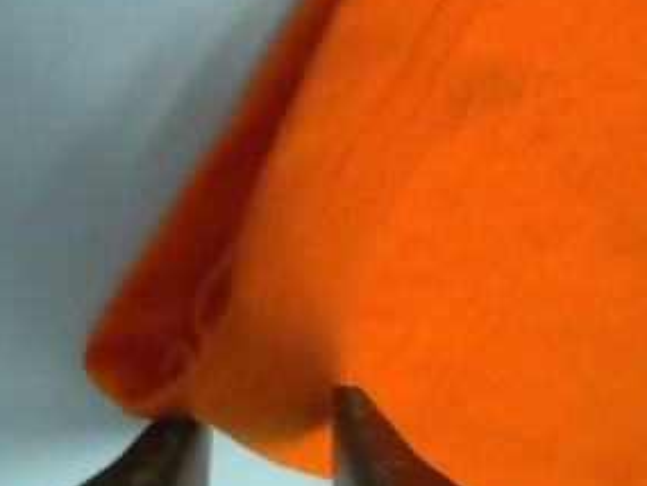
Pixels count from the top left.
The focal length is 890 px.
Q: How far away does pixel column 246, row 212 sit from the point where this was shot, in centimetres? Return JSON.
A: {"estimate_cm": 13.5}
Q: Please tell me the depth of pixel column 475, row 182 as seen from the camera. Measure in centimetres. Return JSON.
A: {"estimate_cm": 15.3}
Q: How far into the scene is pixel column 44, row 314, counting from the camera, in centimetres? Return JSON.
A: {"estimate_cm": 12.8}
